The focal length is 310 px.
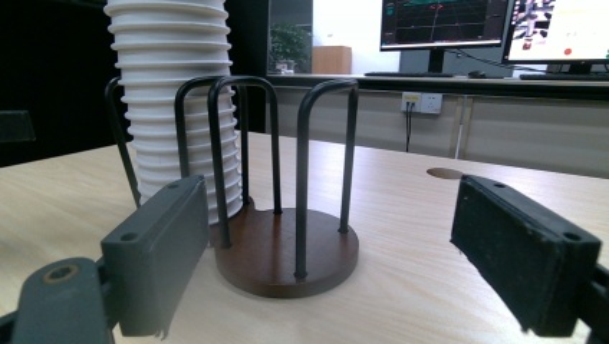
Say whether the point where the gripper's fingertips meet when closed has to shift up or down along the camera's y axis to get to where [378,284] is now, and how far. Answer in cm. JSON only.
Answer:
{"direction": "down", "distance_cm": 6.9}

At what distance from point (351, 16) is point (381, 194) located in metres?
4.467

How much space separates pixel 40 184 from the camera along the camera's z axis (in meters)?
0.387

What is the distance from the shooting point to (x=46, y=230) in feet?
0.904

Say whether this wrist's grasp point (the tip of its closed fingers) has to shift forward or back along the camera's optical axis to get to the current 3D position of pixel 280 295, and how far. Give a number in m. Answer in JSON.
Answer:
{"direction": "forward", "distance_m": 0.079}

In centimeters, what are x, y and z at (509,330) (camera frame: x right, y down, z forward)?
(11.3, 8.8, 17.1)

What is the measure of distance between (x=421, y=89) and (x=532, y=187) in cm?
100.2

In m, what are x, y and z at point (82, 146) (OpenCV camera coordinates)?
(-0.687, -0.077, 0.961)

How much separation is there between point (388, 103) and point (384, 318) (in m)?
1.434

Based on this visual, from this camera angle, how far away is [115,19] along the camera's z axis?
20.9 cm

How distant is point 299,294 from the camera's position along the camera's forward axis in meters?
0.192

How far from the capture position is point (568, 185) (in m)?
0.380

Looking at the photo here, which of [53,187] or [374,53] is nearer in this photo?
[53,187]

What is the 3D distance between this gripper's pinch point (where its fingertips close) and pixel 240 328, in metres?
0.109

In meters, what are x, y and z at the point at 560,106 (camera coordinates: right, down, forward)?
(0.977, -0.247, 1.179)

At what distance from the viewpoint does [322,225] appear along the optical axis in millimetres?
257

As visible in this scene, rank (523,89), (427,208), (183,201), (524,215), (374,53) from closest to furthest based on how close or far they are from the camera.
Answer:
(524,215)
(183,201)
(427,208)
(523,89)
(374,53)

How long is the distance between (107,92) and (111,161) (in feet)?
0.887

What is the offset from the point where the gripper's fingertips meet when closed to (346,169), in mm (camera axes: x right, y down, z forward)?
(22, -8, 115)

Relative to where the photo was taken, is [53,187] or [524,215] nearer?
[524,215]

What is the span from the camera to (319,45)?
181.93 inches

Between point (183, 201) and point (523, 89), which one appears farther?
point (523, 89)

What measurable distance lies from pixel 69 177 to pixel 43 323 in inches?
17.75

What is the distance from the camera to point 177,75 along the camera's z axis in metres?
0.216

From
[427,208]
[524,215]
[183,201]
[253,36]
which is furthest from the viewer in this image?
[253,36]

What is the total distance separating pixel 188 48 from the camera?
0.216 m

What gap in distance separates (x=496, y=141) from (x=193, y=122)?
1.422m
